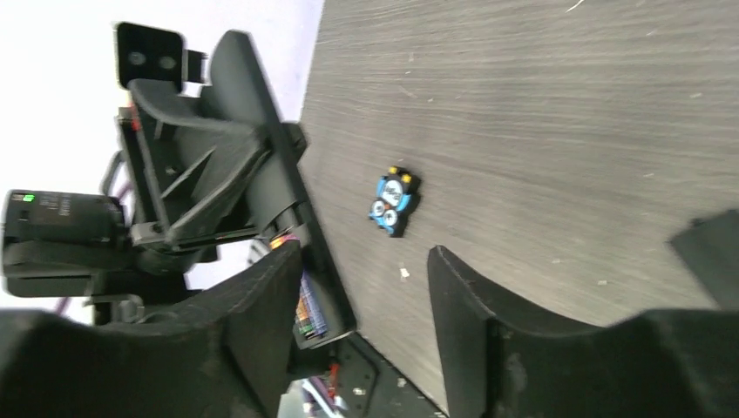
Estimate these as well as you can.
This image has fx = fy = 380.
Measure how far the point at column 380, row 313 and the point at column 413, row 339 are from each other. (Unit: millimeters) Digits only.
57
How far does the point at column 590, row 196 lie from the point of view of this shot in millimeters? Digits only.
272
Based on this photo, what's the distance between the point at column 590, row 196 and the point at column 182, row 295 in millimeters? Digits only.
324
